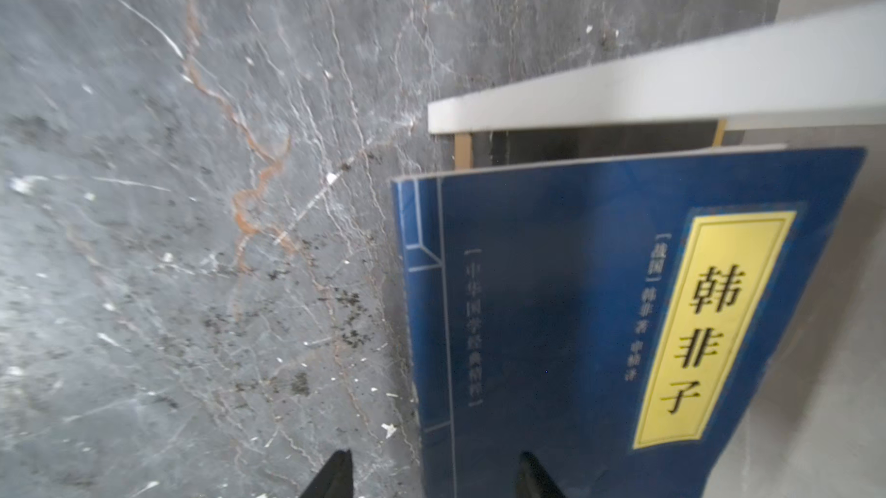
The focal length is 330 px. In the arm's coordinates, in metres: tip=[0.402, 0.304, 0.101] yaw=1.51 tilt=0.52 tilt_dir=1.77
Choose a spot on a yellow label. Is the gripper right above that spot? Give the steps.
Yellow label: pixel (734, 244)
Going straight down, the gripper lands at: (413, 440)
Gap right in the image ≈ 0.095 m
Gap up in the image ≈ 0.056 m
Image right, in the arm's axes = (cos(yaw), sin(yaw)) = (cos(1.51), sin(1.51)) = (0.061, 0.998)
Image up, in the arm's axes = (-sin(yaw), cos(yaw)) = (-0.998, 0.061)
Move = gap right * image right + gap up * image up = 0.095 * (0.061, 0.998) + 0.056 * (-0.998, 0.061) = (-0.050, 0.098) m
Goal = tip + move = (0.402, 0.304) + (-0.050, 0.098) = (0.352, 0.402) m
Distance to move = sqrt((-0.050)^2 + 0.098^2) = 0.110 m
Lined up (within 0.02 m)? 0.110 >= 0.02, so no
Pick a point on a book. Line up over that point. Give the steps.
Book: pixel (605, 282)
Going straight down, the gripper lands at: (413, 440)
Gap right in the image ≈ 0.057 m
Gap up in the image ≈ 0.046 m
Image right, in the arm's axes = (cos(yaw), sin(yaw)) = (cos(1.51), sin(1.51)) = (0.061, 0.998)
Image up, in the arm's axes = (-sin(yaw), cos(yaw)) = (-0.998, 0.061)
Move = gap right * image right + gap up * image up = 0.057 * (0.061, 0.998) + 0.046 * (-0.998, 0.061) = (-0.042, 0.060) m
Goal = tip + move = (0.402, 0.304) + (-0.042, 0.060) = (0.360, 0.364) m
Distance to move = sqrt((-0.042)^2 + 0.060^2) = 0.073 m
Already lined up (within 0.02 m)? 0.073 >= 0.02, so no
